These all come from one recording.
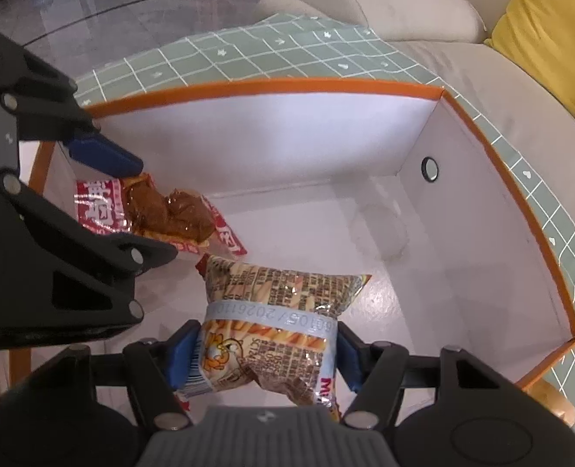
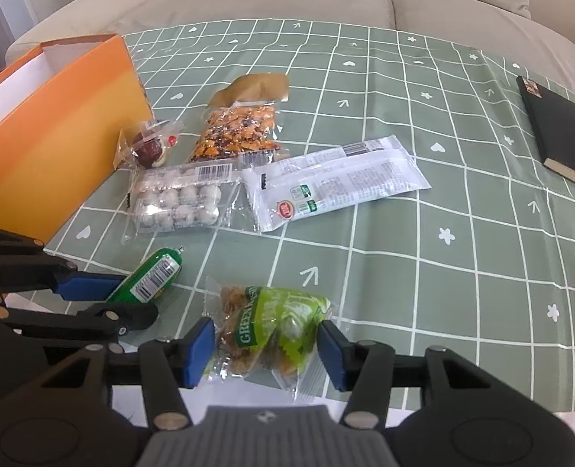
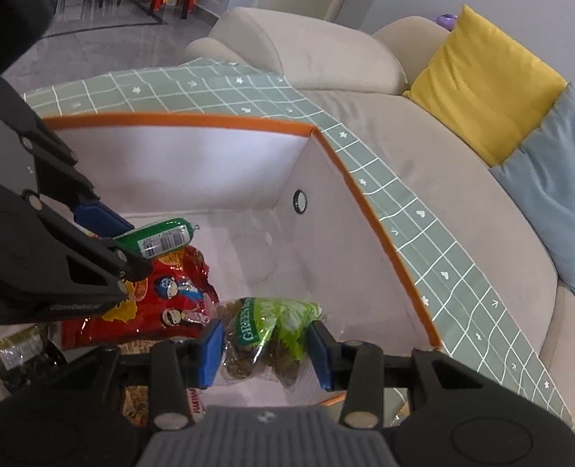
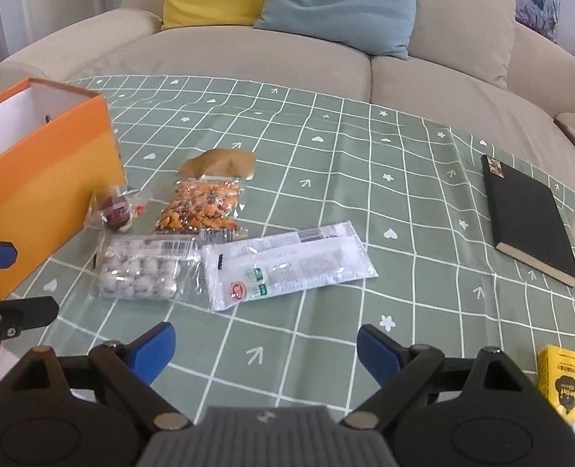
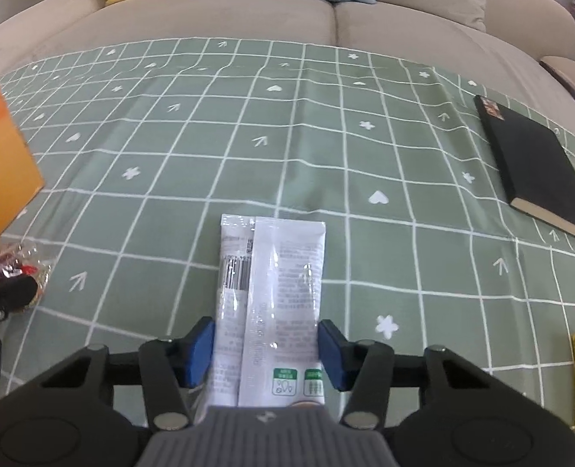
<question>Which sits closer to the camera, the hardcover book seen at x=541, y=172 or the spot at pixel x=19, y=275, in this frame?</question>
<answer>spot at pixel x=19, y=275</answer>
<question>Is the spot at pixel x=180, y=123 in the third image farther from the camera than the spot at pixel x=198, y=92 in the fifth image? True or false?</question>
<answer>False.</answer>
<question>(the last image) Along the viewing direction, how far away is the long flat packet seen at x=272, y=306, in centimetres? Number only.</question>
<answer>14.6</answer>
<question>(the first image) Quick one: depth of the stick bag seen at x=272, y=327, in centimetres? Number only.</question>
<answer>11.0</answer>
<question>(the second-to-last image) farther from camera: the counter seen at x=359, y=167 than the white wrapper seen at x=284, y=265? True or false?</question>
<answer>True.</answer>
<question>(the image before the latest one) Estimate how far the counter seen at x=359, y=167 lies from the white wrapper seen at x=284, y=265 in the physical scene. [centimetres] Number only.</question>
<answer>18.4</answer>
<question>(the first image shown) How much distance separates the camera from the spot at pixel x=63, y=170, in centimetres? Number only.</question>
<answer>17.0</answer>
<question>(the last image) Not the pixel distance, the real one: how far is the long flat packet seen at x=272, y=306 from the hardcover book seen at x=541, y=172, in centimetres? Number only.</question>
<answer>32.4</answer>
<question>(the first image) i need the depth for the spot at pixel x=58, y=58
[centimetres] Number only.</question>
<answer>110.9</answer>
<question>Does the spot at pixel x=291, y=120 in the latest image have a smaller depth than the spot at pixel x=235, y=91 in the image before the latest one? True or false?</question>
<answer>True.</answer>
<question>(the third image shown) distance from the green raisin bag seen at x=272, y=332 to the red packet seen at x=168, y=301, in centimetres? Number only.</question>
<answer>12.1</answer>
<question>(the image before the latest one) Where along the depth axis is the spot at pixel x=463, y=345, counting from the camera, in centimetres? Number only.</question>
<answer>23.1</answer>
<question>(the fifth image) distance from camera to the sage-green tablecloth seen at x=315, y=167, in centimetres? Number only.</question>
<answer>24.3</answer>
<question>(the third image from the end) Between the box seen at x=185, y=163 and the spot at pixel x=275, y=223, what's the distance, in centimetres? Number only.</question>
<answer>12.0</answer>
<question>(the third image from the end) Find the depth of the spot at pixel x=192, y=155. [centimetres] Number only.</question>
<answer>25.8</answer>
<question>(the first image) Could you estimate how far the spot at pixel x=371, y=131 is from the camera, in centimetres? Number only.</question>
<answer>25.4</answer>
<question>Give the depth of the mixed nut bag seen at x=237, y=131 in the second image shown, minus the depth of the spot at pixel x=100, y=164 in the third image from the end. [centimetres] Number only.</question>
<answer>3.5</answer>
